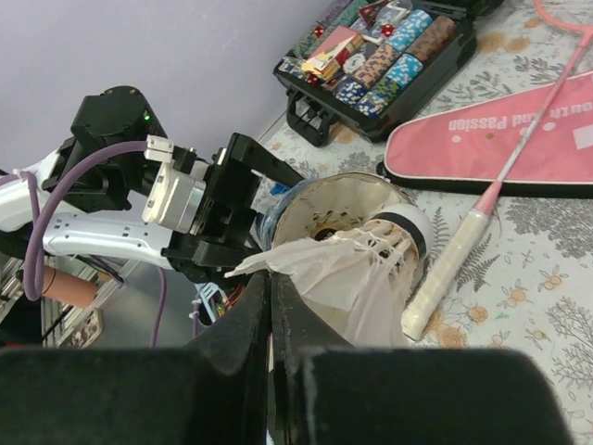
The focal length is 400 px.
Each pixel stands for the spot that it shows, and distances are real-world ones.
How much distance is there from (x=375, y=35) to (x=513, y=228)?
37.7cm

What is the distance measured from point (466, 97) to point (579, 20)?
0.155 metres

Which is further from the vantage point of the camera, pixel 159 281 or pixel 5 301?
pixel 5 301

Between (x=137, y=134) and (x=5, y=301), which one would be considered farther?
(x=5, y=301)

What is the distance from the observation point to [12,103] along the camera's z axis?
0.634 metres

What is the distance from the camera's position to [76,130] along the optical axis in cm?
33.6

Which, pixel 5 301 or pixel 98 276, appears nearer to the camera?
pixel 98 276

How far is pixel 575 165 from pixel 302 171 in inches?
15.24

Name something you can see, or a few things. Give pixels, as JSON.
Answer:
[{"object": "white shuttlecock", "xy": [359, 264]}]

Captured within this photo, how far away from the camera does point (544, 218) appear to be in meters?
0.446

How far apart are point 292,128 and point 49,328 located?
2.559 ft

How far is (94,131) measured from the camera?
325 millimetres

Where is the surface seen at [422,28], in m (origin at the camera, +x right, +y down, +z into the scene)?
(0.182, -0.283, 0.595)

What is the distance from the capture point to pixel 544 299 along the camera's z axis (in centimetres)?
41.1

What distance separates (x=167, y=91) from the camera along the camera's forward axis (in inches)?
29.44

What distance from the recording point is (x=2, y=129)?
646 millimetres

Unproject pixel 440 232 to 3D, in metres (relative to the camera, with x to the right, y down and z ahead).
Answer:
(0.177, 0.012, 0.506)

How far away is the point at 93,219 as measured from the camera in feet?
1.839
